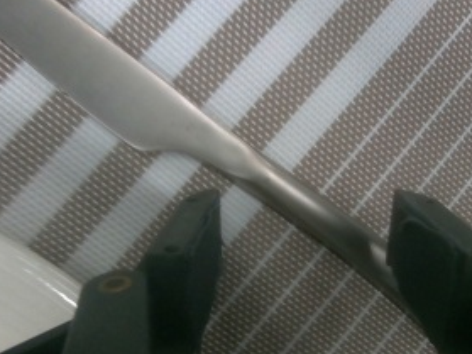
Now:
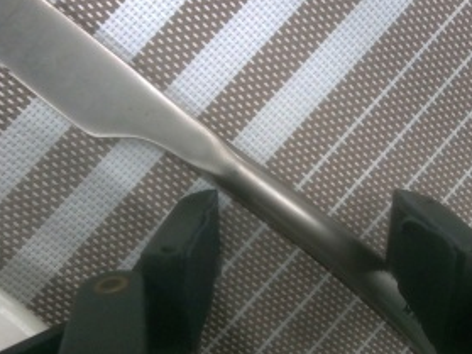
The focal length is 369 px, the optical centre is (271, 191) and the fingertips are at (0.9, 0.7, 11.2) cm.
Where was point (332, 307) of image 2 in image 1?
[356, 302]
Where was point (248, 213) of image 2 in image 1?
[278, 216]
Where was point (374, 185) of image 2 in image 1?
[391, 188]
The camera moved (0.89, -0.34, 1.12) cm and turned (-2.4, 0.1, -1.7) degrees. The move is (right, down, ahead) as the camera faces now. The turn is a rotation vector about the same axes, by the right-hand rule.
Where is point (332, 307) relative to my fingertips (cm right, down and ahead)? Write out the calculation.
Match in image 1: (356, 302)
Lens distortion: small
Without the rotation = (356, 302) rotated by (2.4, -0.1, 1.7) degrees = (351, 288)
Disparity in x = 351 - 332 = 19 px
Pixels from centre = 351 - 271 = 80 px
Depth = (focal length * move right - pixels from centre * move ahead) / disparity = (369 * 0.89 - 80 * 1.12) / 19 = (328.41 - 89.6) / 19 = 238.81 / 19 = 12.6 cm
Right of the camera = (x - centre x) * depth / focal length = (332 - 271) * 12.6 / 369 = 2.1 cm
Down from the camera = (y - centre y) * depth / focal length = (307 - 191) * 12.6 / 369 = 4.0 cm
Offset = (right, down, depth) - fingertips = (2.1, 4.0, 12.6) - (0.9, 0.7, 11.2) = (1.2, 3.3, 1.4) cm
Between the fingers? no
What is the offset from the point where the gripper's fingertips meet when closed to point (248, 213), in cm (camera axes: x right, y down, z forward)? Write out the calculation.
Match in image 1: (278, 216)
Lens distortion: small
Without the rotation = (278, 216) rotated by (2.4, -0.1, 1.7) degrees = (277, 201)
Disparity in x = 277 - 248 = 29 px
Pixels from centre = 277 - 271 = 6 px
Depth = (focal length * move right - pixels from centre * move ahead) / disparity = (369 * 0.89 - 6 * 1.12) / 29 = (328.41 - 6.72) / 29 = 321.69 / 29 = 11.1 cm
Right of the camera = (x - centre x) * depth / focal length = (248 - 271) * 11.1 / 369 = -0.7 cm
Down from the camera = (y - centre y) * depth / focal length = (213 - 191) * 11.1 / 369 = 0.7 cm
Offset = (right, down, depth) - fingertips = (-0.7, 0.7, 11.1) - (0.9, 0.7, 11.2) = (-1.6, 0.0, -0.1) cm
Between the fingers? yes
